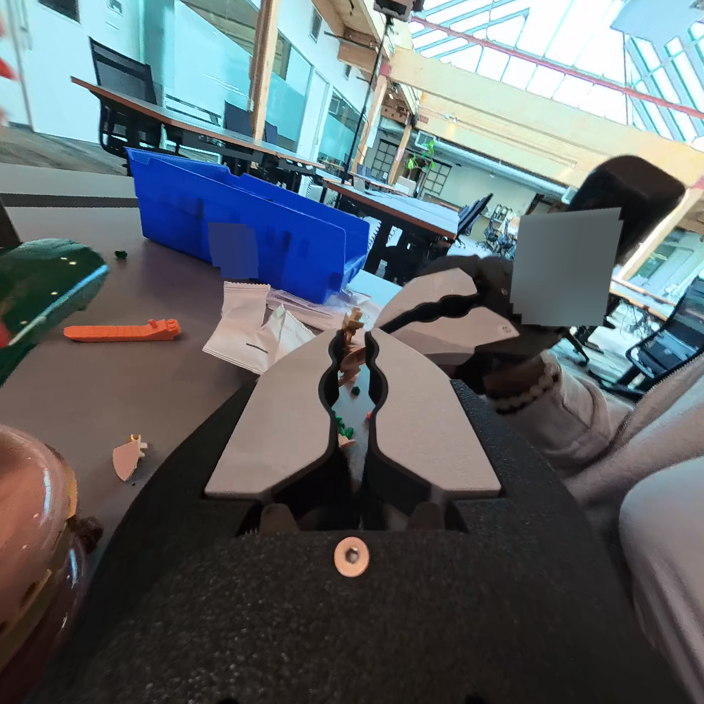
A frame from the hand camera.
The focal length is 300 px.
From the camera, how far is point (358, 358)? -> Point (358, 358) sits about 137 millimetres away.
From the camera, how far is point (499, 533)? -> Point (499, 533) sits about 56 millimetres away.
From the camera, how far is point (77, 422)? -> Point (77, 422) sits about 169 millimetres away.
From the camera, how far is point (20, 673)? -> Point (20, 673) sits about 84 millimetres away.
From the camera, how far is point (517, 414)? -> Point (517, 414) sits about 253 millimetres away.
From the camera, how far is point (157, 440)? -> Point (157, 440) sits about 176 millimetres away.
